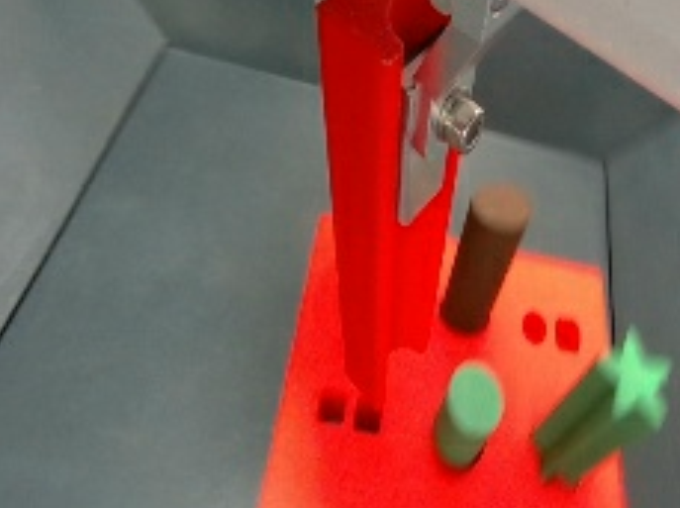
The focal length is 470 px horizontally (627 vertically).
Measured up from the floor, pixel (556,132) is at 0.7 in.
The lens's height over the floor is 14.0 in.
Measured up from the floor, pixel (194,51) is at 0.0 in.
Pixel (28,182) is 1.2 in above the floor.
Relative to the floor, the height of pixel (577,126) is 1.0 in.
